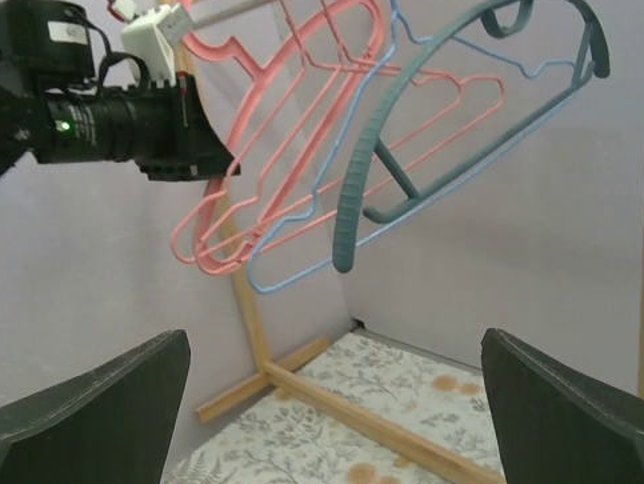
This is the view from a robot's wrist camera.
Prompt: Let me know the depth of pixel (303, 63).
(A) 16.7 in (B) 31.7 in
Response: (B)

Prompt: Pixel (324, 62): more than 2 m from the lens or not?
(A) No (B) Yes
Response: (A)

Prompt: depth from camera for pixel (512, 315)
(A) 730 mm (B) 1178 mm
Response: (A)

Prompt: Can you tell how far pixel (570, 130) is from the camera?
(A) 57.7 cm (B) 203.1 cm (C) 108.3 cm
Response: (A)

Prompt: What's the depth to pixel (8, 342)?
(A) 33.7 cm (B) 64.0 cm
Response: (B)

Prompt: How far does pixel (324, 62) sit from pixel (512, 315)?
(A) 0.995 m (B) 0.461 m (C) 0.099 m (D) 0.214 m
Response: (B)

